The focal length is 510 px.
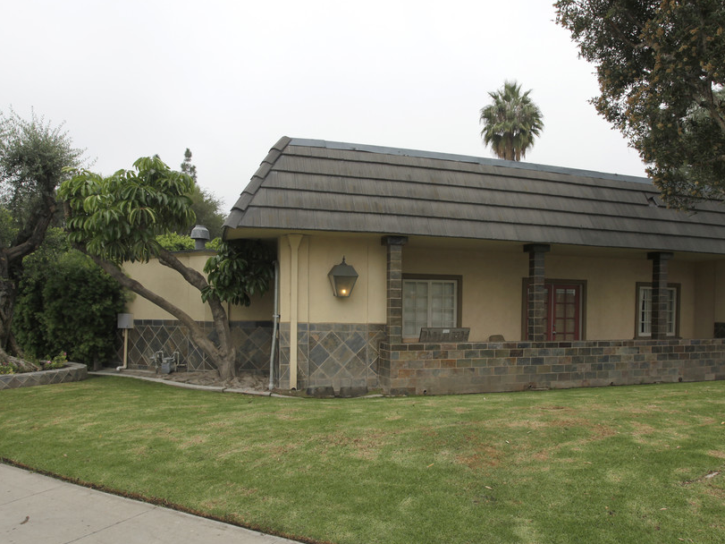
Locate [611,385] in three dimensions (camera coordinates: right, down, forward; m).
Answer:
(5.03, 2.28, 9.96)

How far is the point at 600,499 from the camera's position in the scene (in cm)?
387

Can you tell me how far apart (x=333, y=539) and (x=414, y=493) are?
0.91 meters

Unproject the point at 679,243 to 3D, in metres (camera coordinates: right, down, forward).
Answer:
(6.89, -0.61, 10.68)

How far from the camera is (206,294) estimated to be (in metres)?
10.0

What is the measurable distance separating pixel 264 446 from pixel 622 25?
30.2 ft

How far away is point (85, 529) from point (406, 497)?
239cm

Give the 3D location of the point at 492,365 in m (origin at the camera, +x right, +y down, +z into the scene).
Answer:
(2.40, 1.72, 9.22)

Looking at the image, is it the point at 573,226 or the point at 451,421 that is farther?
the point at 573,226

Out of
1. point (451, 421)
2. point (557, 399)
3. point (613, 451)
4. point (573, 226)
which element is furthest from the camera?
point (573, 226)

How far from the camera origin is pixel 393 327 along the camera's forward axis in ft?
29.5

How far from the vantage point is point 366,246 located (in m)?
9.39

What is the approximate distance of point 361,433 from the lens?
5846mm

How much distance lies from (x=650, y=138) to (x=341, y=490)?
858 cm

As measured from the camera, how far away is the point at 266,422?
256 inches

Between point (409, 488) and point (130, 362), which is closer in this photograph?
point (409, 488)

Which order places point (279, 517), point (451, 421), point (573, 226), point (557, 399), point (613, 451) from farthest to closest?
point (573, 226), point (557, 399), point (451, 421), point (613, 451), point (279, 517)

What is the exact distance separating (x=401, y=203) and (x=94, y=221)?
525 cm

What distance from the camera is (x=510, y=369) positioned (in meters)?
9.35

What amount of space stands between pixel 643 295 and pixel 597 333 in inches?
71.0

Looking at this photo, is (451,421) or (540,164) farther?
(540,164)

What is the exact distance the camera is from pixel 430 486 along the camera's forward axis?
4.24 metres

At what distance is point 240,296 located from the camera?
9998 mm
